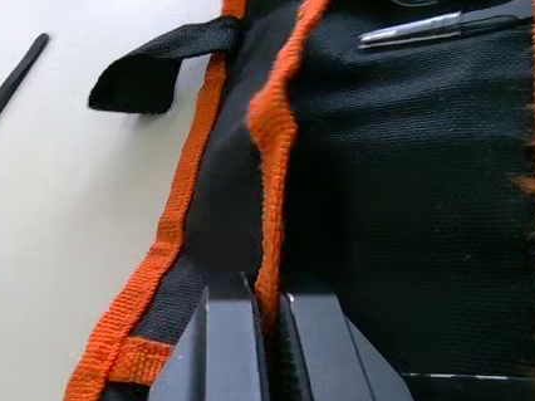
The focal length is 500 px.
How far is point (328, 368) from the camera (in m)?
0.067
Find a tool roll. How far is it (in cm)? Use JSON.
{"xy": [428, 176], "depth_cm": 9.8}
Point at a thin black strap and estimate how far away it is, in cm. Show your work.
Pixel: (136, 84)
Edges: (99, 110), (242, 28)
Size in the image = sqrt((242 - 99)^2 + (110 - 28)^2) = 165 px
True size ≈ 5.6 cm
Depth = focal length * true size / size in the image = 500 * 5.6 / 165 = 17.0 cm
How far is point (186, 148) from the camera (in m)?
0.158
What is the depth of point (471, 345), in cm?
8.4
